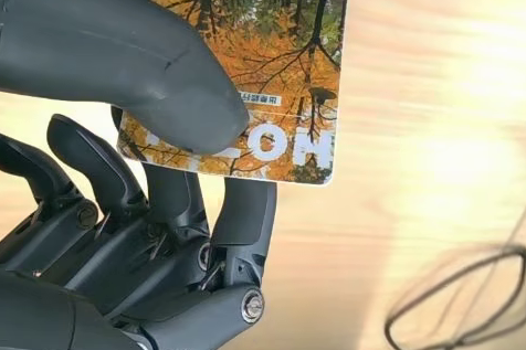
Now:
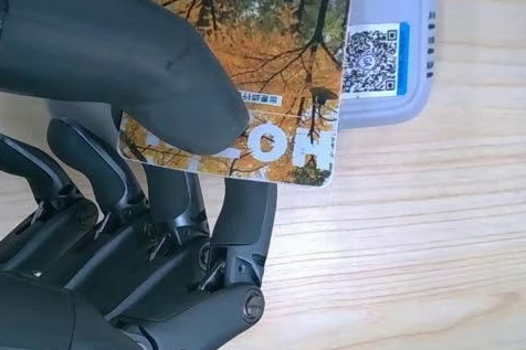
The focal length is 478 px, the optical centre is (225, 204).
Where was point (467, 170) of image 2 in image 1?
hidden
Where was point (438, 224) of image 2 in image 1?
hidden
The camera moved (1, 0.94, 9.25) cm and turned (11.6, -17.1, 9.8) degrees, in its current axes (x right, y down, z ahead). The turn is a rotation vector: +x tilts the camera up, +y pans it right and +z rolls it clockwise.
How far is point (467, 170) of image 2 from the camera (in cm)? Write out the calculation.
In image 1: hidden, so can't triangulate
Depth: about 20.5 cm
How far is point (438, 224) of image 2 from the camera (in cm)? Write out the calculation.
In image 1: hidden, so can't triangulate
Depth: about 21.0 cm
